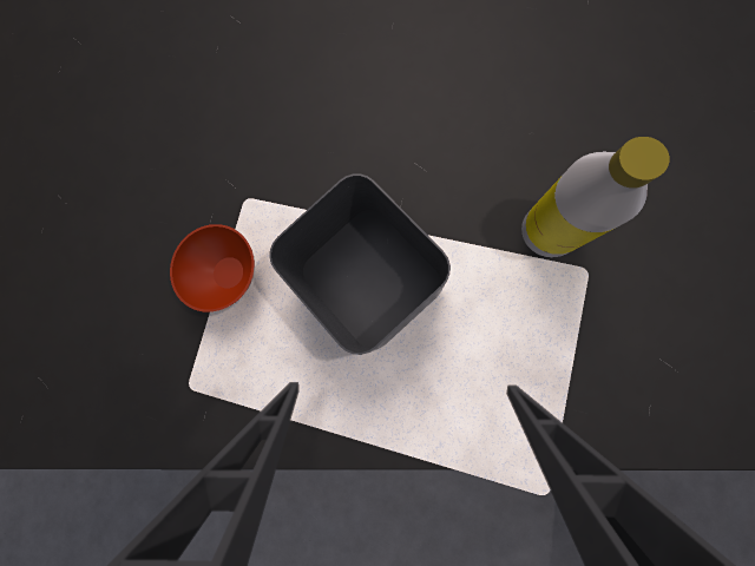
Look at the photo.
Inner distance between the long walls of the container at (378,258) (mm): 117
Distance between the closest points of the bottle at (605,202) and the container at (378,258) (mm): 99
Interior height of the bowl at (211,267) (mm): 34
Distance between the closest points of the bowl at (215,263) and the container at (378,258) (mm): 41
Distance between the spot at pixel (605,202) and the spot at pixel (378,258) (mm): 221
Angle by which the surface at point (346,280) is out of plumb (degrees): 90
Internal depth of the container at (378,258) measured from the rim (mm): 89
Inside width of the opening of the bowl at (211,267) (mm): 92
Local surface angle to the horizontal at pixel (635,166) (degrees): 0
